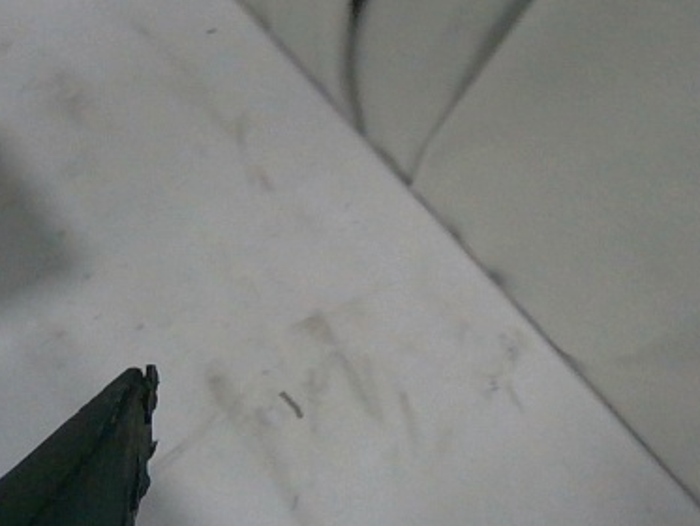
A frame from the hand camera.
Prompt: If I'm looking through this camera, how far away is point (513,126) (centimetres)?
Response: 32 centimetres

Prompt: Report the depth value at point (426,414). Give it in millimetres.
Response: 369 millimetres

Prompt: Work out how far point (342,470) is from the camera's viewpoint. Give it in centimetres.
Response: 34 centimetres

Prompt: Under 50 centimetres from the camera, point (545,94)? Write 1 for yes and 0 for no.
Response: 1

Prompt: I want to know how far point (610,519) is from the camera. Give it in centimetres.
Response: 37 centimetres

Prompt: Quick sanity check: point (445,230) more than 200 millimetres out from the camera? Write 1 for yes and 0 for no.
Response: 1

